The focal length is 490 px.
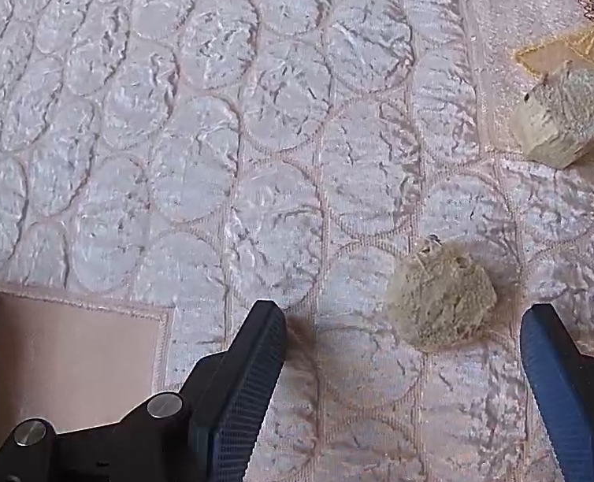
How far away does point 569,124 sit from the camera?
0.384ft

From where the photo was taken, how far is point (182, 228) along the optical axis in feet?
0.475

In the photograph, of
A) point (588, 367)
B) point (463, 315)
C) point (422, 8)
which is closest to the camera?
point (588, 367)

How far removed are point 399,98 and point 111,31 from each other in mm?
120

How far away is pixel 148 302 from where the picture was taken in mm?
140

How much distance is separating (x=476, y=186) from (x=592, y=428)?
3.27 inches

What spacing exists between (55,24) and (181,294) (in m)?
0.141

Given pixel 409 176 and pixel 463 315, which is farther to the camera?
pixel 409 176

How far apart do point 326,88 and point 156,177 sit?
6.2 cm

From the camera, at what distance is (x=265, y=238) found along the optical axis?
139mm

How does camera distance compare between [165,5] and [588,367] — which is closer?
[588,367]

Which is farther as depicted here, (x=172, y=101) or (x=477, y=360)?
(x=172, y=101)

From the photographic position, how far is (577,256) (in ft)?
0.404

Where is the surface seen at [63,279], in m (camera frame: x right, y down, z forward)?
(-0.077, 0.014, 0.146)

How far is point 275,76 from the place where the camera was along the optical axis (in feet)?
0.508

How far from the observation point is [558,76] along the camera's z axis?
12.0 centimetres

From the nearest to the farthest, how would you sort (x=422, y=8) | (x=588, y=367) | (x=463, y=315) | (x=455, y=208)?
(x=588, y=367)
(x=463, y=315)
(x=455, y=208)
(x=422, y=8)

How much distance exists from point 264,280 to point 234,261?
1.1 centimetres

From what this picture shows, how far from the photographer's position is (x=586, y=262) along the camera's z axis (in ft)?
0.401

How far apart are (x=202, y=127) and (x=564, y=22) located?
5.32 inches

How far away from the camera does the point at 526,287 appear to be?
0.124 m

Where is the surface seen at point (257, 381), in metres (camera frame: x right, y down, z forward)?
(-0.009, 0.030, 0.103)

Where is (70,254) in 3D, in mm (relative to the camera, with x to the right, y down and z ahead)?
(-76, 6, 149)
